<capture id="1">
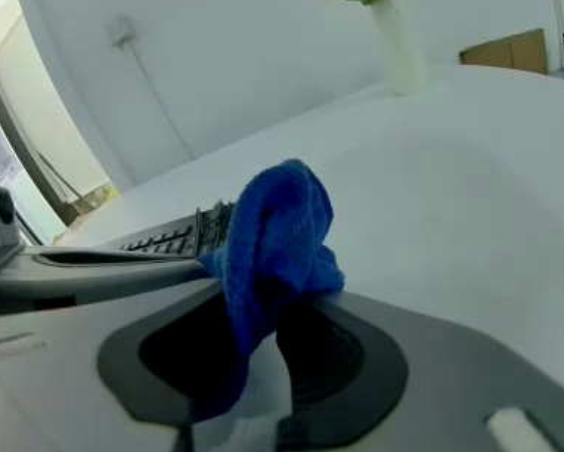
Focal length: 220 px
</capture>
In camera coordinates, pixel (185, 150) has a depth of 27 inches.
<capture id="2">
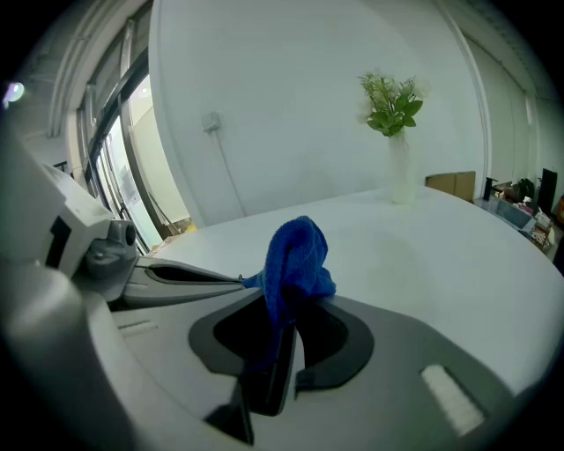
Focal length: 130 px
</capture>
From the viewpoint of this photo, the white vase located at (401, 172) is 10 inches away.
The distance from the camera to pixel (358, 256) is 7 inches.
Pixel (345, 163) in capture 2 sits 21 inches from the camera.
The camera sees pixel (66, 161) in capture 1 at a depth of 39 inches.
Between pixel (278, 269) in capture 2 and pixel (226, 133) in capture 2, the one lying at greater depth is pixel (226, 133) in capture 2.
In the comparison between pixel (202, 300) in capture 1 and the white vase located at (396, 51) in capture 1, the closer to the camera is pixel (202, 300) in capture 1.
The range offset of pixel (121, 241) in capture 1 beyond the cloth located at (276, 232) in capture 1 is 8 inches.
